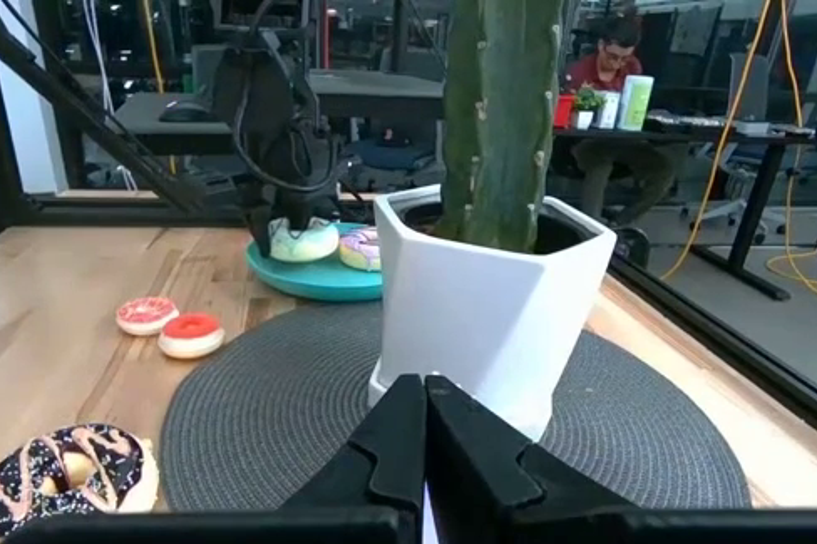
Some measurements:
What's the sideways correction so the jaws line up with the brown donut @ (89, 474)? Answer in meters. 0.157 m to the left
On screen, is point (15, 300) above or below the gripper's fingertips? above
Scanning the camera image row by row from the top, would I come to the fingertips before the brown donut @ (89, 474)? yes
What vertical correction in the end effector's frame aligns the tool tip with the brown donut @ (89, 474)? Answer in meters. 0.126 m down
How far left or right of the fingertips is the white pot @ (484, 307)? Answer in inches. 2.0 in to the right
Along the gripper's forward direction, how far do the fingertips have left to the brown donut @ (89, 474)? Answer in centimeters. 13.5 cm
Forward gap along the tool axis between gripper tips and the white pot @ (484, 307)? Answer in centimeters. 17.8 cm
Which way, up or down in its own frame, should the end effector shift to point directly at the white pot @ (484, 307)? down
